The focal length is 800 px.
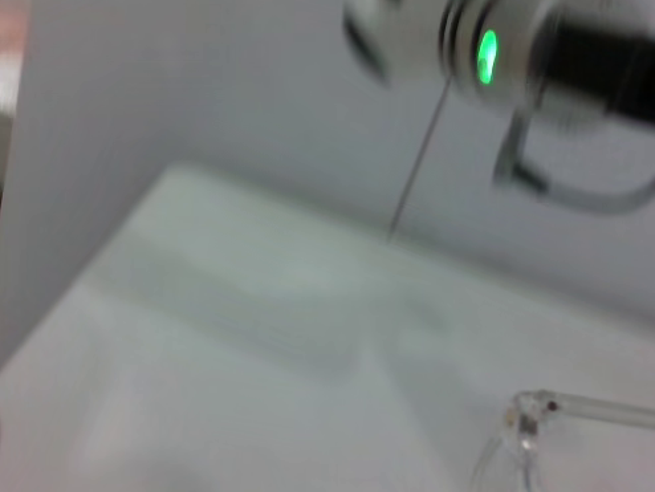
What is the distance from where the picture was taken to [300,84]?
72.0 cm

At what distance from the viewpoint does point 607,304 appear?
785 millimetres

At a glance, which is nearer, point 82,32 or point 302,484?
point 302,484

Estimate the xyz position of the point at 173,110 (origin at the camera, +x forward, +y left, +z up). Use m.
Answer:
(0.740, 0.142, 0.124)

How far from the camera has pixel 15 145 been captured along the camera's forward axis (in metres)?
0.772

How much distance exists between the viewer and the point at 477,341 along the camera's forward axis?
0.659 metres

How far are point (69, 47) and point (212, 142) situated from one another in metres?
0.151

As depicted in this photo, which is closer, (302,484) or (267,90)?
(302,484)

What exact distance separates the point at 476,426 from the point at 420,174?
271 mm

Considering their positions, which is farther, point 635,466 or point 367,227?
point 367,227

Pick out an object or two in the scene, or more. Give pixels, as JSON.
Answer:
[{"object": "clear glasses", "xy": [531, 417]}]

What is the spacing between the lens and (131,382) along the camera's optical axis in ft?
1.508

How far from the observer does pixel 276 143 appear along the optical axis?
2.443 ft

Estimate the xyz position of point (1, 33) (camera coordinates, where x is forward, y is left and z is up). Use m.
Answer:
(3.101, 1.251, 0.815)

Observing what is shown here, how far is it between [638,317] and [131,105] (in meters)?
0.521

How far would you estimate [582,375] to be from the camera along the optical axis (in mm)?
670

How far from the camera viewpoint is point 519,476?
51.9cm

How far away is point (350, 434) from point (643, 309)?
41.2 centimetres
